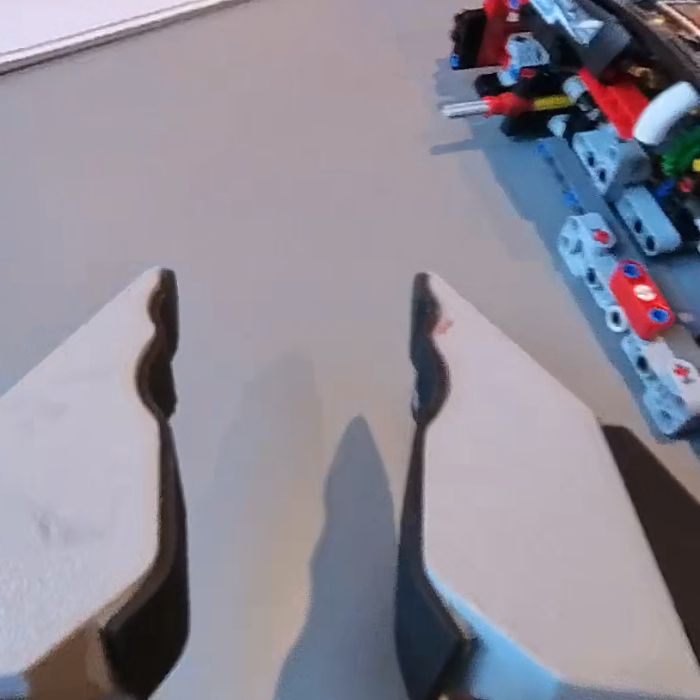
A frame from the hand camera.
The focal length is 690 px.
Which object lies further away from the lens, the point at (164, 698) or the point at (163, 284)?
The point at (164, 698).
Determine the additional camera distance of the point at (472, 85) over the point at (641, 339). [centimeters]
7.5 cm.
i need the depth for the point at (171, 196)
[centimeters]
23.3 cm.
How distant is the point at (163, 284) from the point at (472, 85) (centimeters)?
19.8 cm.
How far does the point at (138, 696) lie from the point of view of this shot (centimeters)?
7.3 cm.
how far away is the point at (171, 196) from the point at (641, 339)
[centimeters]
15.5 cm.
